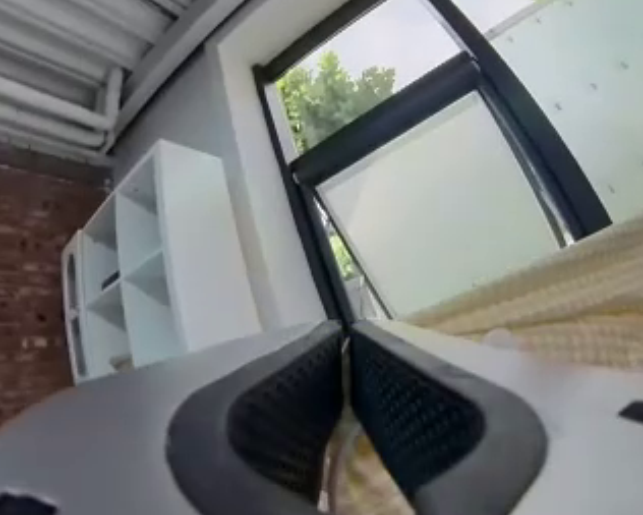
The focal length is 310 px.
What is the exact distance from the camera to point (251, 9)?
106.7cm

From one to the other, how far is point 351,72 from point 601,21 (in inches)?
42.04

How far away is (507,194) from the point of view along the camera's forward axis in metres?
0.957

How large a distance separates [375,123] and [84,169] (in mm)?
1713

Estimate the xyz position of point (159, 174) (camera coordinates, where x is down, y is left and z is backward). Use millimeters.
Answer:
(-208, 442, -763)

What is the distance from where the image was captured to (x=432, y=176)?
1.090 metres

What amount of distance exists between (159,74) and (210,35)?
359 mm

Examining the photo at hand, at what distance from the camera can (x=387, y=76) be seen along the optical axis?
1120mm

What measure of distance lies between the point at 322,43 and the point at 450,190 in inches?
38.02

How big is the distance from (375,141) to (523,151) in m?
0.539

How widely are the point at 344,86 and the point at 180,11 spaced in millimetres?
985

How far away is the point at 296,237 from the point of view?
1.167 metres

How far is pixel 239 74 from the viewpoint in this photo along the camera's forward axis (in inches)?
48.53

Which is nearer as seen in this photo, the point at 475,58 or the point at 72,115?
the point at 475,58

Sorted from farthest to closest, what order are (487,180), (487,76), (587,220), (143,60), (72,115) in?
(143,60), (72,115), (487,180), (487,76), (587,220)

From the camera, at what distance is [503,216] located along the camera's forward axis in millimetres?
979

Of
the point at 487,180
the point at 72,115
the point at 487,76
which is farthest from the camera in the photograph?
the point at 72,115

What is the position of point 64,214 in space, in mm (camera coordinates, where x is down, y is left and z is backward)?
(-152, 1371, -1384)

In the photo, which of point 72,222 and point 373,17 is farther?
point 72,222

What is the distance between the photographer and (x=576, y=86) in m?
0.725

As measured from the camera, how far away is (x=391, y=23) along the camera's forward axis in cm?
109.2

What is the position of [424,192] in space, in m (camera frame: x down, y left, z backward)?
(-0.241, -0.396, -1.120)

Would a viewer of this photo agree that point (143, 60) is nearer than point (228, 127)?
No
